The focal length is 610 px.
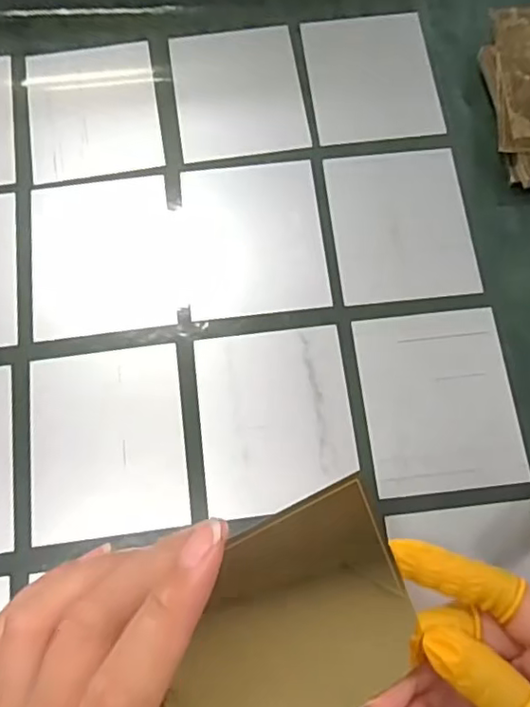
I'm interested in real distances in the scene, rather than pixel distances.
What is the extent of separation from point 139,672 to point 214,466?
170 millimetres

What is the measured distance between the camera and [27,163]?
38.6 cm

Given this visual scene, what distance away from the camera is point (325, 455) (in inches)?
12.40

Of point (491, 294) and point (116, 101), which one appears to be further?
point (116, 101)

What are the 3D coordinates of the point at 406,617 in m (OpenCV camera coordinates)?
(0.055, 0.103, 0.227)

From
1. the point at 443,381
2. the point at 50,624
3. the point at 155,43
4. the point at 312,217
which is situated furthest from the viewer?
the point at 155,43

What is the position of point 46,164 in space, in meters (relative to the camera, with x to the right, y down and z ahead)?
(-0.132, -0.113, 0.385)

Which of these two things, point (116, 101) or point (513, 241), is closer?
point (513, 241)

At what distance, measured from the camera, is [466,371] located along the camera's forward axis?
328mm

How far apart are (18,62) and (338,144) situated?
0.704 feet

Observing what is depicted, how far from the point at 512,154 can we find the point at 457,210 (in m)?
0.05

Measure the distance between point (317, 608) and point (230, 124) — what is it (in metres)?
0.29

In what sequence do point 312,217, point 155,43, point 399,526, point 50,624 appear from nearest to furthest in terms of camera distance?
point 50,624 < point 399,526 < point 312,217 < point 155,43

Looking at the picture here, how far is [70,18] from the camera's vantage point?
1.413ft

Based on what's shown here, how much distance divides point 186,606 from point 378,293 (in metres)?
0.23

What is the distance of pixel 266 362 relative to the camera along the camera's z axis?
13.24 inches

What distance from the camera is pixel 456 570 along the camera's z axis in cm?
23.2

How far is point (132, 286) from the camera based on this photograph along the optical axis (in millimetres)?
354

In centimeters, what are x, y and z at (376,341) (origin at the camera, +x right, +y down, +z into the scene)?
(6.2, -0.6, 33.7)

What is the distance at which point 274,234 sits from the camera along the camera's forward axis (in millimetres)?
365

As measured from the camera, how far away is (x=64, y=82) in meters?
0.41

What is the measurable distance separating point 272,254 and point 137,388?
10.9 centimetres
